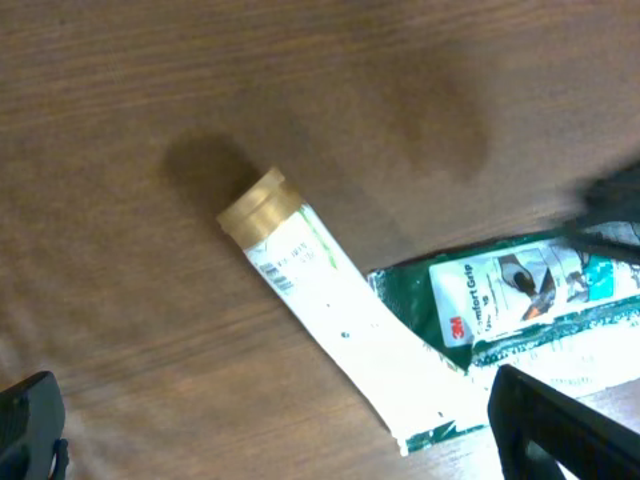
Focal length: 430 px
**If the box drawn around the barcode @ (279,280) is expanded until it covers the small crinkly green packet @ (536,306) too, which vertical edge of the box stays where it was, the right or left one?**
Left.

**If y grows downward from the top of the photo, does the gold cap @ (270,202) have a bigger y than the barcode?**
No.

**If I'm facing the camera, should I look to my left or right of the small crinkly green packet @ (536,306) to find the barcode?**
Right.

